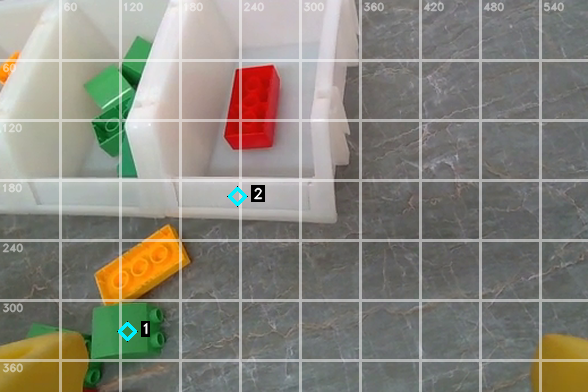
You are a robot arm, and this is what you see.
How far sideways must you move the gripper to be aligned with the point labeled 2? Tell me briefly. Should be 4.6 cm to the left.
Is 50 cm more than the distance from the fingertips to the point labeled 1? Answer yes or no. Yes.
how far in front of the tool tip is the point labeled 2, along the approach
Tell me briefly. Around 18.2 cm to go.
